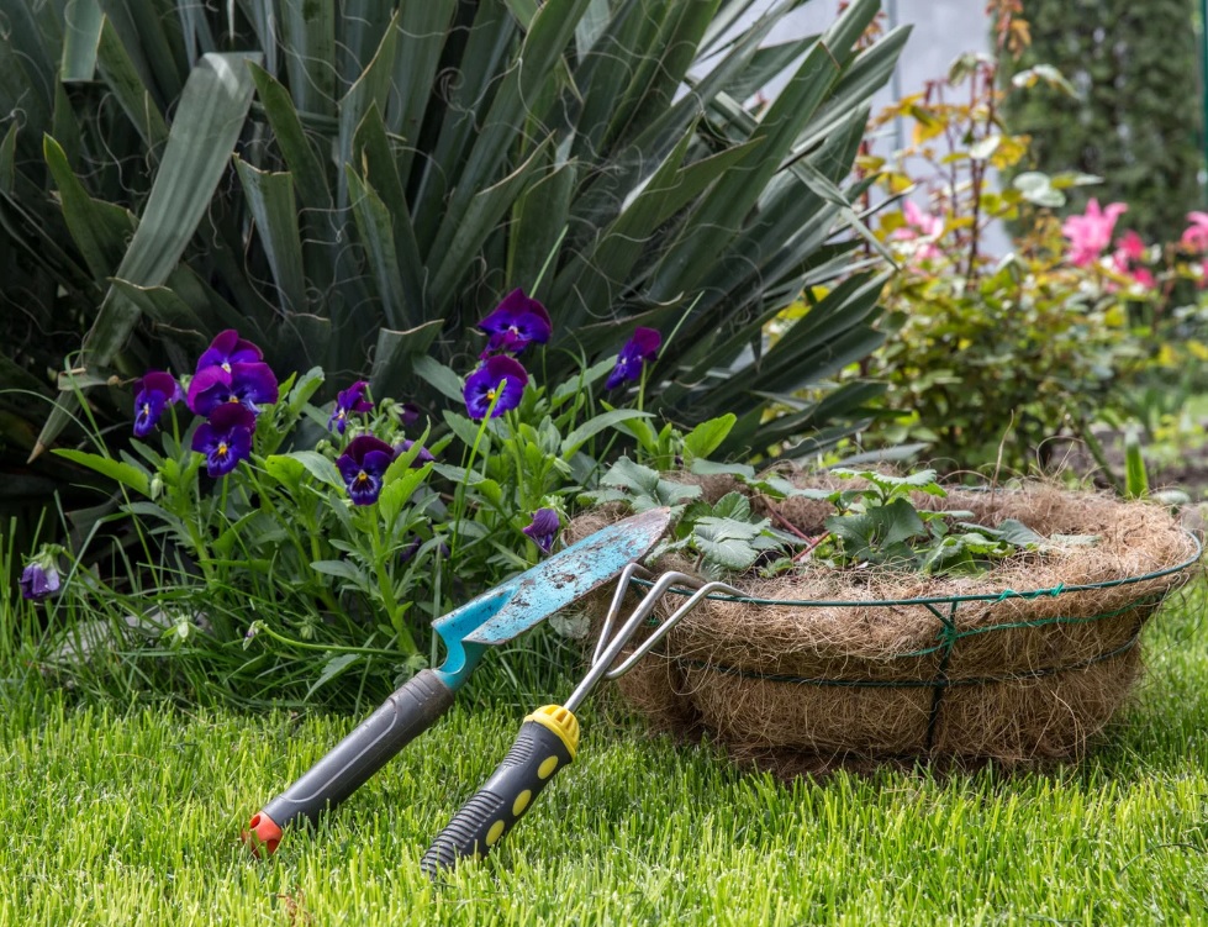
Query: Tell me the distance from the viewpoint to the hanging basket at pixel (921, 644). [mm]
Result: About 993 millimetres.
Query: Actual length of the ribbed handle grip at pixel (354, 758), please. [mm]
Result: About 131 millimetres.
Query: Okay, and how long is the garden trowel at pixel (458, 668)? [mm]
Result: About 284 millimetres.
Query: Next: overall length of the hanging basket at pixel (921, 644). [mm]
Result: About 321 millimetres.
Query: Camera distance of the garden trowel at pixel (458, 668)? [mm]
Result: About 985 millimetres.
